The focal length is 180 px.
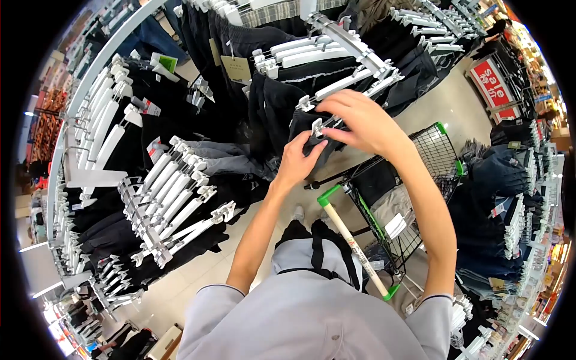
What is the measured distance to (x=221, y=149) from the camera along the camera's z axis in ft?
1.724

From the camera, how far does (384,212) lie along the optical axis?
852 millimetres

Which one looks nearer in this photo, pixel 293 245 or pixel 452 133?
pixel 293 245

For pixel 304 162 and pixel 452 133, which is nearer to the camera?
pixel 304 162

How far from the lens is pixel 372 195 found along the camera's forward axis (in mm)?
928

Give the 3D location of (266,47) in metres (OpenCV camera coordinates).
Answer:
(-0.077, -0.367, 0.355)

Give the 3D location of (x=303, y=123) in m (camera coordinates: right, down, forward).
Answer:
(0.016, -0.171, 0.436)

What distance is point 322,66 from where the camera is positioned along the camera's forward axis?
398 millimetres

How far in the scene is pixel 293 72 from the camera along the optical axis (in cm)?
38.3

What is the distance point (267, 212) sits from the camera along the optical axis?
407 millimetres

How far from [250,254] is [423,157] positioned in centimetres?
123.6

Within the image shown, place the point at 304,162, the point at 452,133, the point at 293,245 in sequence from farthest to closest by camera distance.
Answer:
1. the point at 452,133
2. the point at 293,245
3. the point at 304,162

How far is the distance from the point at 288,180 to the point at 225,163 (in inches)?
6.89

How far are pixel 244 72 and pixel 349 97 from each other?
30.0 centimetres

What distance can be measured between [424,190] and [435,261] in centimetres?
13.9

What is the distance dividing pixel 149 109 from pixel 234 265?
0.444m

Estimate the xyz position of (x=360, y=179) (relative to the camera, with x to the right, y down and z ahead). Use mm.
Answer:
(335, -64, 924)

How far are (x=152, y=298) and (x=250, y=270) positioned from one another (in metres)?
1.886

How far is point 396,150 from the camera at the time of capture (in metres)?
0.248

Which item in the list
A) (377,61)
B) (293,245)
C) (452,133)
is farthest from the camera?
(452,133)

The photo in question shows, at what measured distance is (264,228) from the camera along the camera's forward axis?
1.343ft

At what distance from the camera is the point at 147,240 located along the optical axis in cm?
25.3
